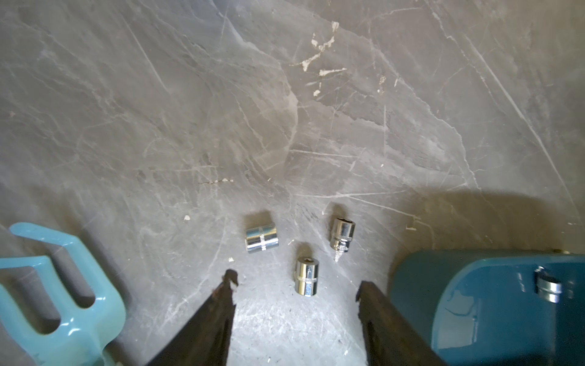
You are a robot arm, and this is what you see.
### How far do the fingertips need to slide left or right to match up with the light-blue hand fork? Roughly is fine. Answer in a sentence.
That's 148 mm left.

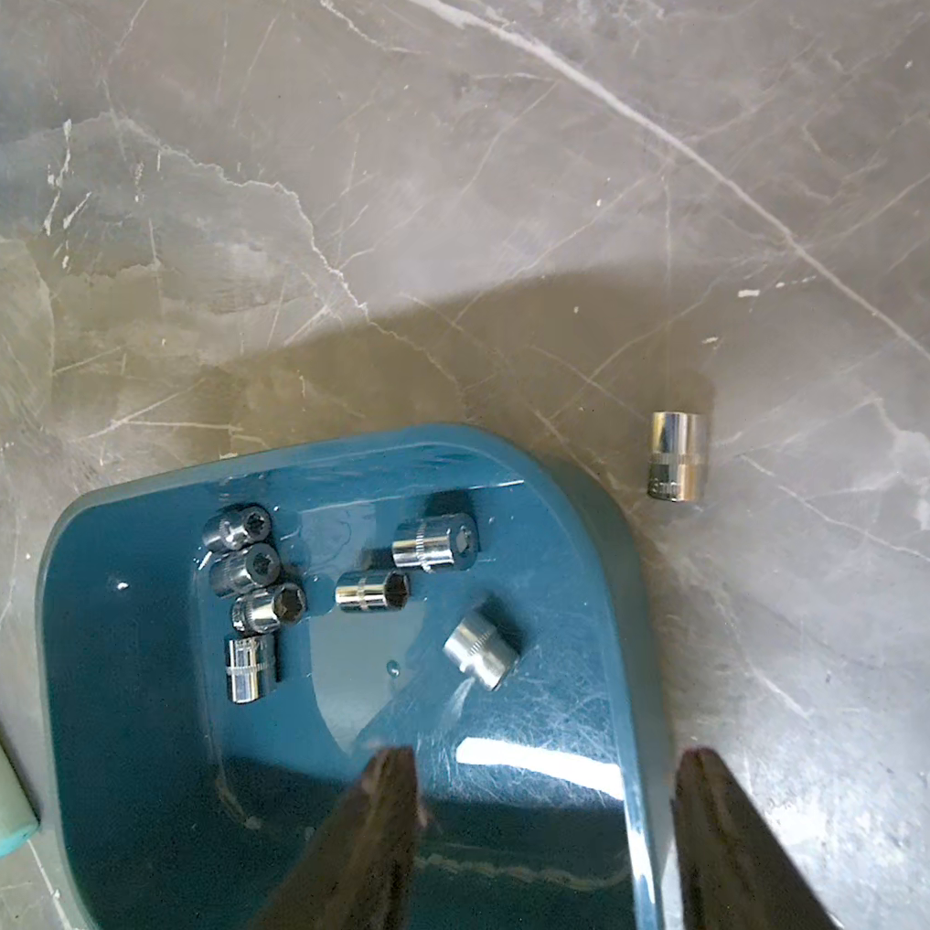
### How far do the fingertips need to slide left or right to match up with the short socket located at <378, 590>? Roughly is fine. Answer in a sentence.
That's 59 mm left.

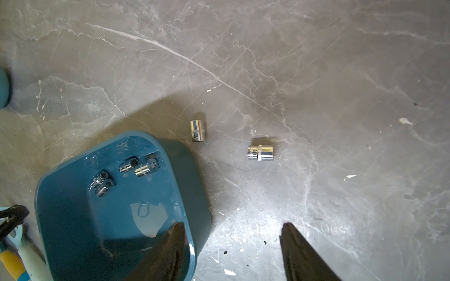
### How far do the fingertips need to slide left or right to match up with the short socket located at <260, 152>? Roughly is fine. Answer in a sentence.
That's 35 mm right.

